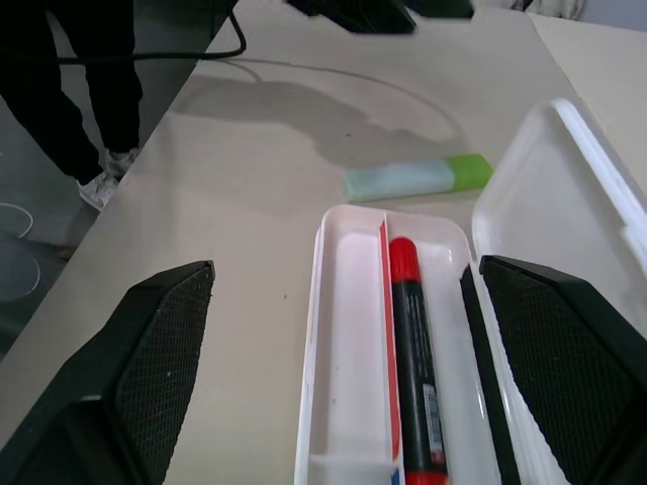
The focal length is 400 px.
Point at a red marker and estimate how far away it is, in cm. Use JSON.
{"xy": [426, 467], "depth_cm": 14.8}
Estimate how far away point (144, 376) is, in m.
0.063
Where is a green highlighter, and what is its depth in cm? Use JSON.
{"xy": [466, 172], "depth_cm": 29.3}
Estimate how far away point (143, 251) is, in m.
0.215
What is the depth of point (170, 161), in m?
0.262
